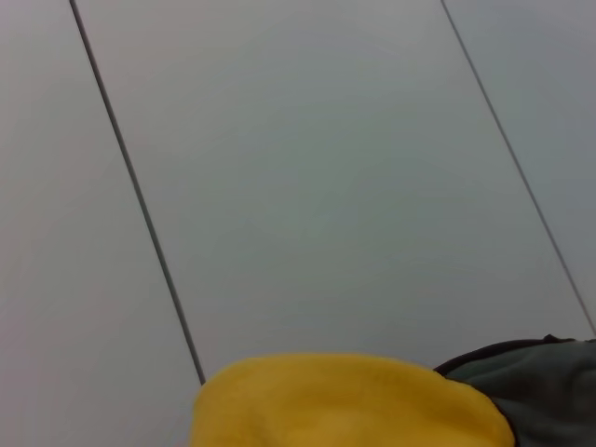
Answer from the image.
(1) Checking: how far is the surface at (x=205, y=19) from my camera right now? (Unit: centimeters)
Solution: 47.9
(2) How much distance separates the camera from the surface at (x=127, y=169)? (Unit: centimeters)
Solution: 41.2
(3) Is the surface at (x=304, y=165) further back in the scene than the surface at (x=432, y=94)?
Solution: no
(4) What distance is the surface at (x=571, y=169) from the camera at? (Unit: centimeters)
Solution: 62.7
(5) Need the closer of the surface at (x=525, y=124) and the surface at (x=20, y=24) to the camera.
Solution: surface at (x=20, y=24)
